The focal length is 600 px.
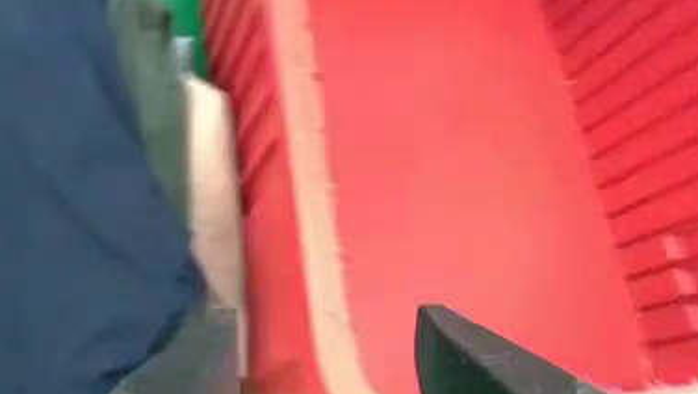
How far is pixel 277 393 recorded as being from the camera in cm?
34.7

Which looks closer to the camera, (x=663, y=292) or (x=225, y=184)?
(x=225, y=184)

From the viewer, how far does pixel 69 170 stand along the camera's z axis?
0.316 meters

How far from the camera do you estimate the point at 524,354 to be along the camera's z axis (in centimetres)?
8.6

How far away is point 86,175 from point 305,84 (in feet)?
0.434

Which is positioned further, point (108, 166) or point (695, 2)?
point (695, 2)

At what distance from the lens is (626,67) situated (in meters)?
0.639

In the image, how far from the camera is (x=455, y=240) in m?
0.564

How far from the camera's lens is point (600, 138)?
66.3cm

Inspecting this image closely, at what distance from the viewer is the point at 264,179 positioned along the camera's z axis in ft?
1.241

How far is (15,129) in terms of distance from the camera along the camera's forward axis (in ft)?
1.030

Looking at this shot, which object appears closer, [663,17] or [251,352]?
[251,352]

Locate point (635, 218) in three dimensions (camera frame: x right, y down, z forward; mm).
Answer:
(271, 22, 620)

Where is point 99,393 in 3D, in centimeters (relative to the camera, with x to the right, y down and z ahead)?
(-12.5, 9.8, 28.2)

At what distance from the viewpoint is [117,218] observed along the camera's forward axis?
12.36 inches

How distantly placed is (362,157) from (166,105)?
215mm

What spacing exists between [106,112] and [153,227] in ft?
0.240

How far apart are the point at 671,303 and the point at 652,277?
1.11 inches

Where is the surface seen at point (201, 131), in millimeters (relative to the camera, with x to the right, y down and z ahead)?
(-100, -44, 401)

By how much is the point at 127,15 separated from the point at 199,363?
1.245 feet

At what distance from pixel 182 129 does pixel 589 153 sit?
455 mm
